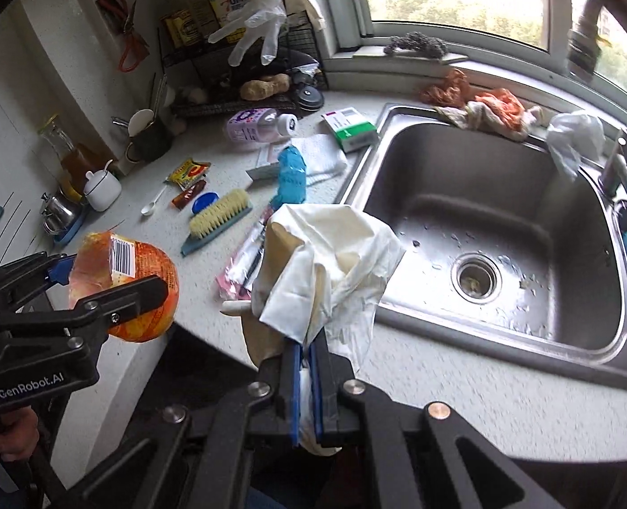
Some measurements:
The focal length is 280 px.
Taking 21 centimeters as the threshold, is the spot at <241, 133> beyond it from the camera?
yes

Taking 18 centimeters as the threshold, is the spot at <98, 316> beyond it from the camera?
no

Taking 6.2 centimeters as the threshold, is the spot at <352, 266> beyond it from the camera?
yes

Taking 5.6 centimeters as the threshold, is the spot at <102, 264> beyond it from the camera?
yes

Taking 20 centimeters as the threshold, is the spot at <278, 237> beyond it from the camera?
no

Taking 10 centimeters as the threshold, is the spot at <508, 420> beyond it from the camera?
yes

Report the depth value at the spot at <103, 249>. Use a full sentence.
From the viewpoint of this photo, the spot at <103, 249> is 13.0 centimeters away.

